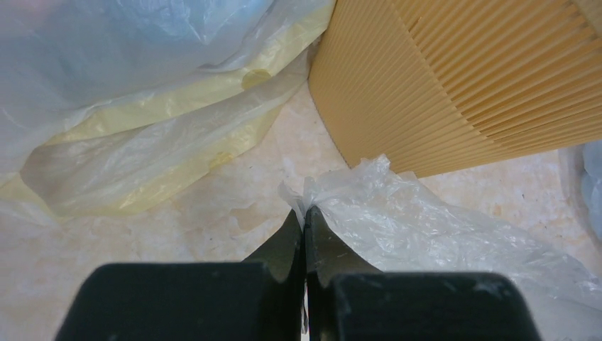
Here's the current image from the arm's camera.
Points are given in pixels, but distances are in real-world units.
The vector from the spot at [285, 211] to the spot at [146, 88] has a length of 19.0 cm.
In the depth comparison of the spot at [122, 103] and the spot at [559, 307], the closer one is the spot at [122, 103].
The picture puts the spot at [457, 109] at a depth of 19.7 cm.
